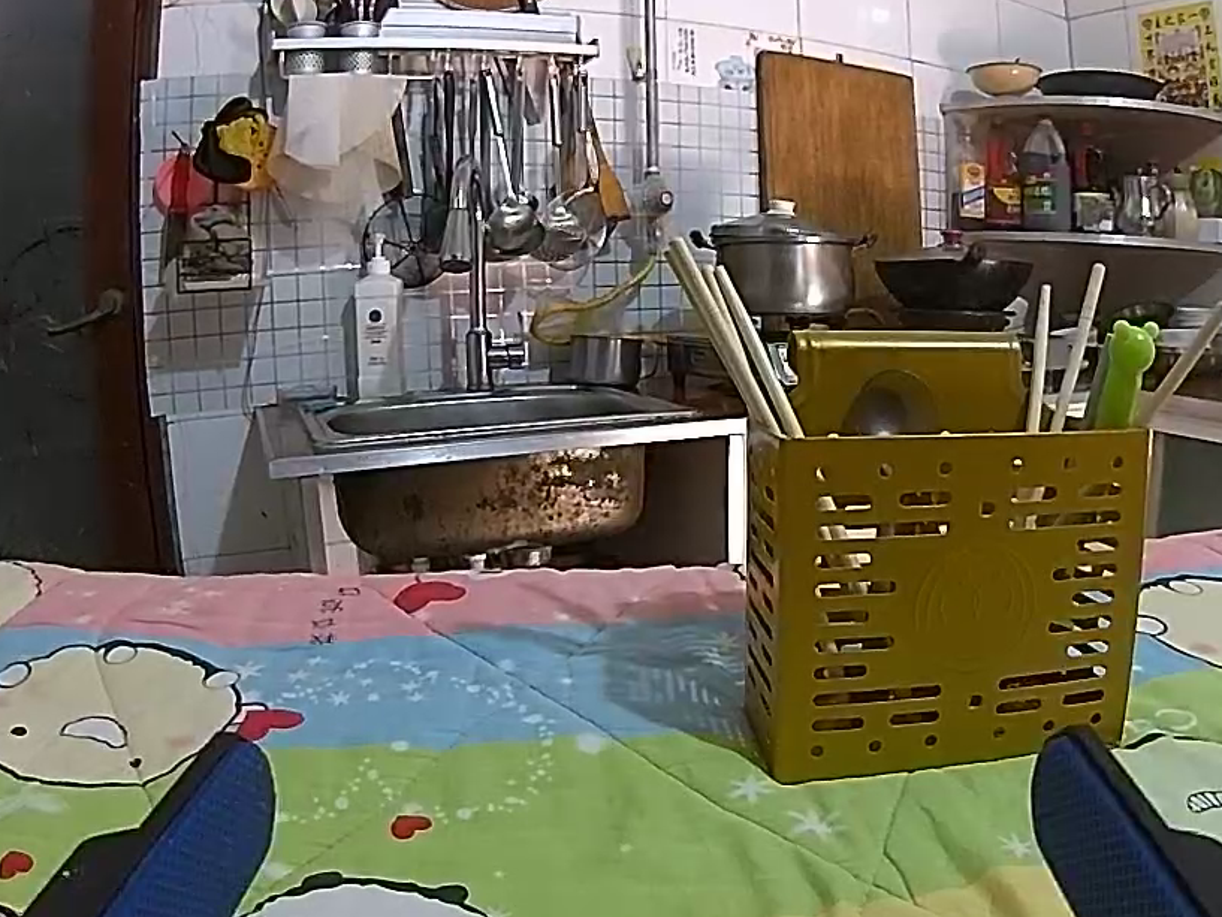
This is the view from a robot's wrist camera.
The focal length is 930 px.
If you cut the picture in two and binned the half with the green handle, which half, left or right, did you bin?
right
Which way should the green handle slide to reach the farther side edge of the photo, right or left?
left
